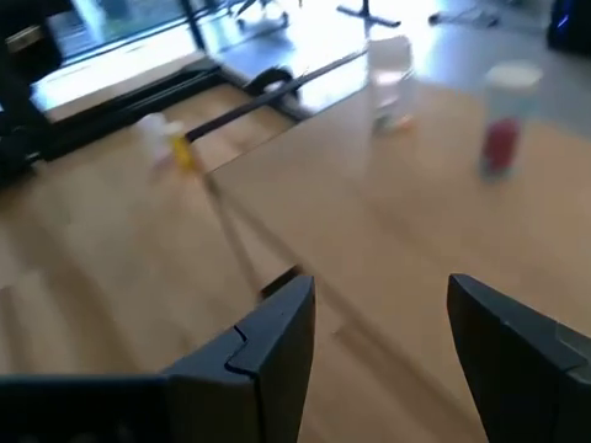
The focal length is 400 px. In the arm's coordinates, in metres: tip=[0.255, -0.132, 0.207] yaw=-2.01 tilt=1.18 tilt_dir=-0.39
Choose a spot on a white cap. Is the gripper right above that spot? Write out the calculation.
White cap: at (516, 75)
Spot straight below the gripper: (399, 400)
Offset right in the picture ≈ 0.076 m
Offset up in the picture ≈ 0.137 m
Picture right, in the arm's axes = (cos(yaw), sin(yaw)) = (cos(-2.01), sin(-2.01)) = (-0.425, -0.905)
Picture up, in the arm's axes = (-sin(yaw), cos(yaw)) = (0.905, -0.425)
Move = offset right × picture right + offset up × picture up = 0.076 × (-0.425, -0.905) + 0.137 × (0.905, -0.425) = (0.092, -0.127) m
New position = tip + move = (0.255, -0.132) + (0.092, -0.127) = (0.347, -0.259) m
Length of the move = √(0.092² + (-0.127)²) = 0.157 m
Lined up (within 0.02 m)? 0.157 ≥ 0.02, so no
